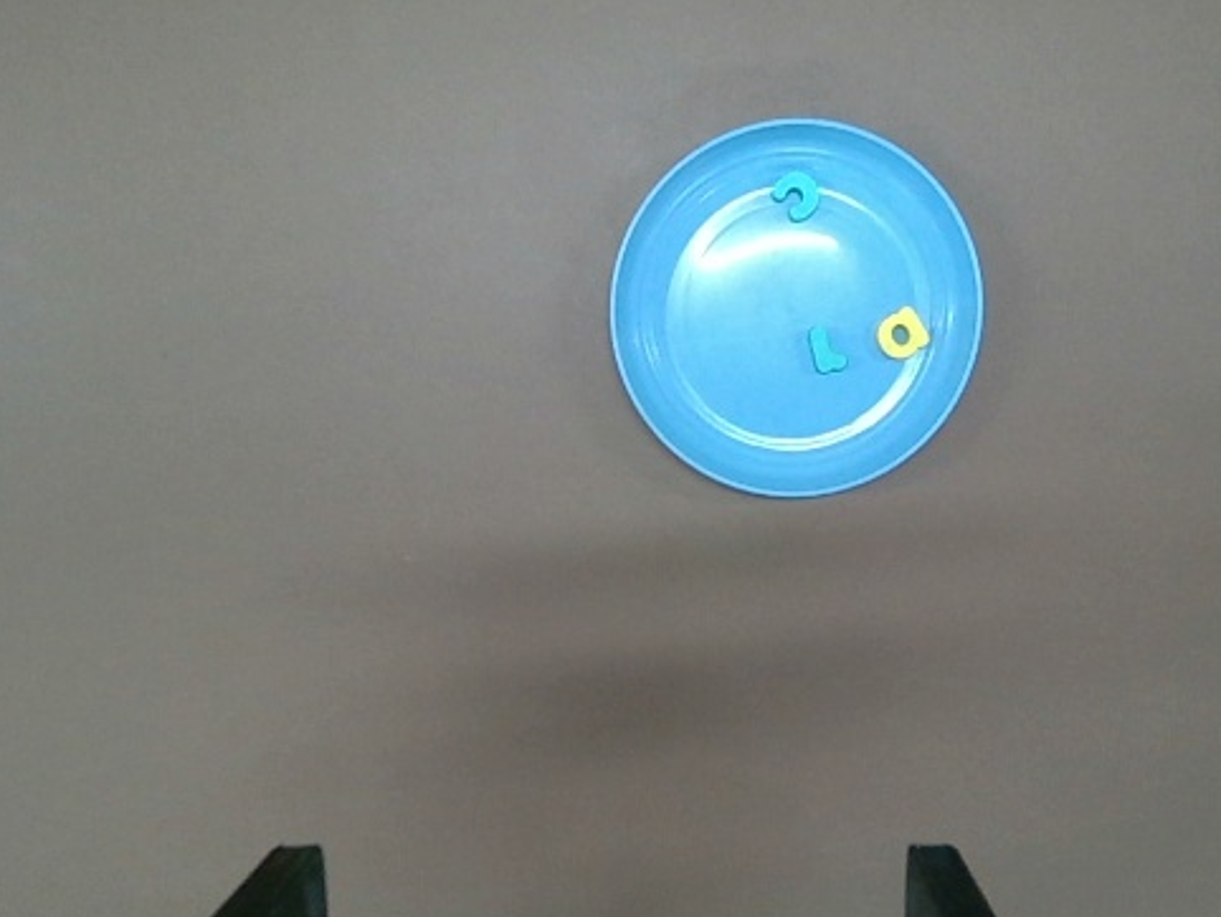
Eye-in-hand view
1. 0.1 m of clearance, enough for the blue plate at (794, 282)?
No
